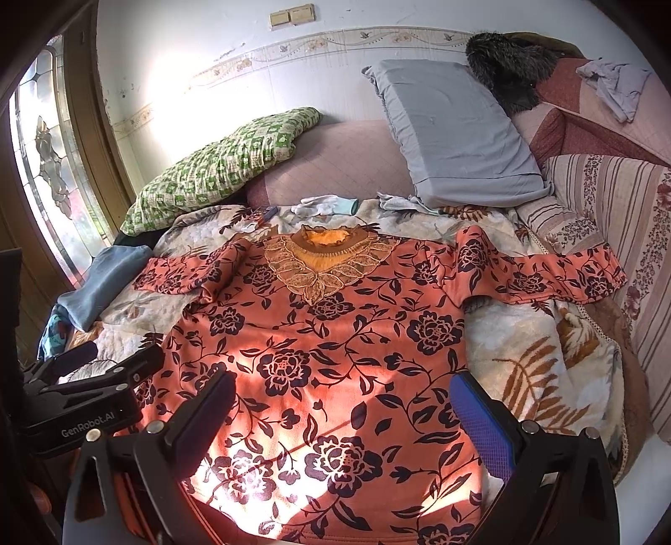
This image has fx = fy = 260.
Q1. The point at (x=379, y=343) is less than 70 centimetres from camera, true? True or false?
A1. true

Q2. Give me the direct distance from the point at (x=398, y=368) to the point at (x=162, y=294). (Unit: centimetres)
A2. 53

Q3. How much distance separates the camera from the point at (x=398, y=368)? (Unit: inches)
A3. 12

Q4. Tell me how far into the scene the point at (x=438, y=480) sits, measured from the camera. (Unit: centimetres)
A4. 20

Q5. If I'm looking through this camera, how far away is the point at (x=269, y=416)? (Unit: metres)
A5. 0.28

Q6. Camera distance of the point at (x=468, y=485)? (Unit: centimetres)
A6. 19

